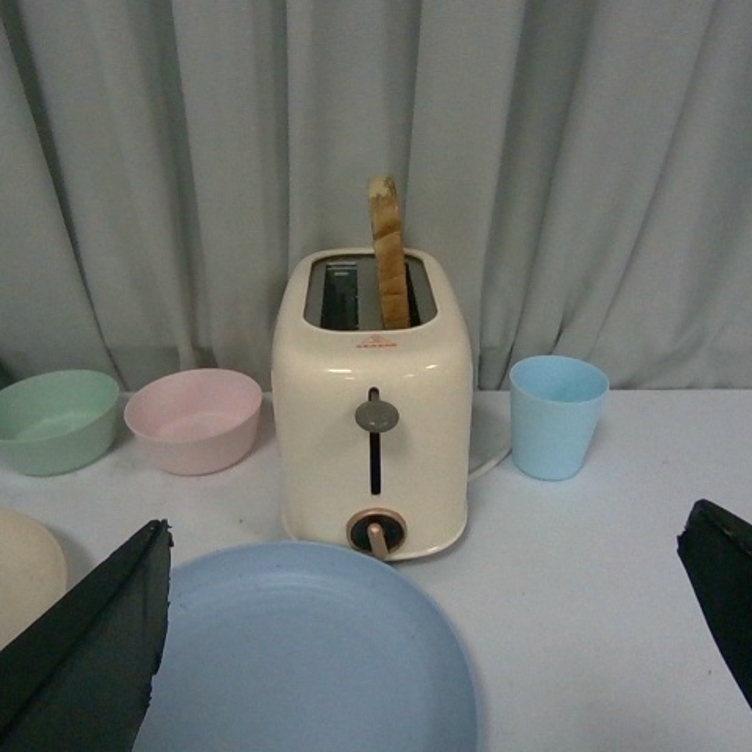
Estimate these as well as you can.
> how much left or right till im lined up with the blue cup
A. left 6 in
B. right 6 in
B. right 6 in
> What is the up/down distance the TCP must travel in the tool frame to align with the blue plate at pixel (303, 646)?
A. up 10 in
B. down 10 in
B. down 10 in
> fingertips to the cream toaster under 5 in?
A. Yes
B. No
B. No
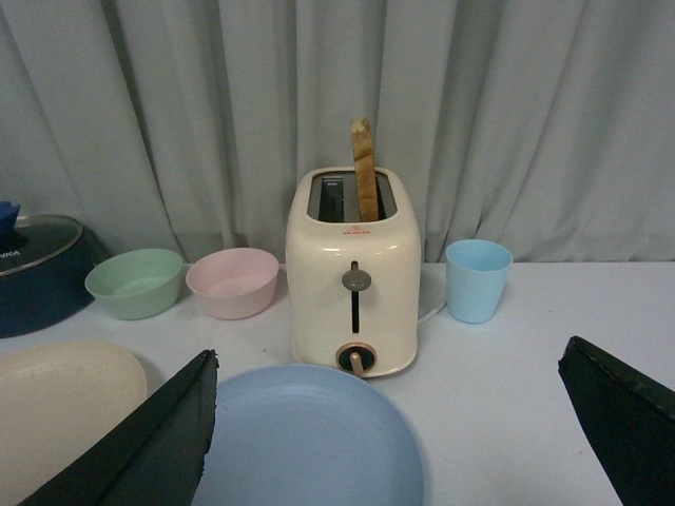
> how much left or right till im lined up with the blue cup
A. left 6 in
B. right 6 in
B. right 6 in
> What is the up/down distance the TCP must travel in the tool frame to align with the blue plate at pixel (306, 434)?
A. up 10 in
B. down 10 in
B. down 10 in
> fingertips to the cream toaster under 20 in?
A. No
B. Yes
B. Yes
